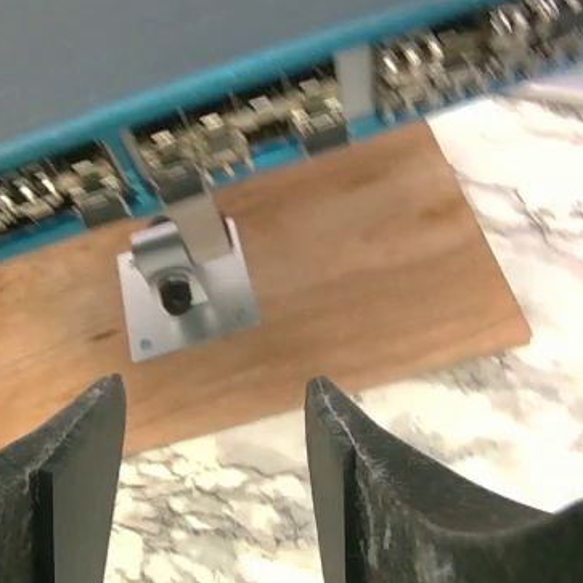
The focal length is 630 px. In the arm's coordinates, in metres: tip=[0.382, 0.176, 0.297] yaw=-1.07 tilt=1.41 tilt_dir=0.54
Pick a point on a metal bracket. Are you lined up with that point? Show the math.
Metal bracket: at (187, 288)
Spot straight below the gripper: (337, 569)
Gap right in the image ≈ -0.083 m
Gap up in the image ≈ 0.178 m
Image right, in the arm's axes = (cos(yaw), sin(yaw)) = (cos(-1.07), sin(-1.07)) = (0.480, -0.877)
Image up, in the arm's axes = (-sin(yaw), cos(yaw)) = (0.877, 0.480)
Move = gap right × image right + gap up × image up = -0.083 × (0.480, -0.877) + 0.178 × (0.877, 0.480) = (0.116, 0.158) m
Target = tip + move = (0.382, 0.176) + (0.116, 0.158) = (0.498, 0.334) m
Length of the move = √(0.116² + 0.158²) = 0.196 m
Lined up (within 0.02 m)? 0.196 ≥ 0.02, so no
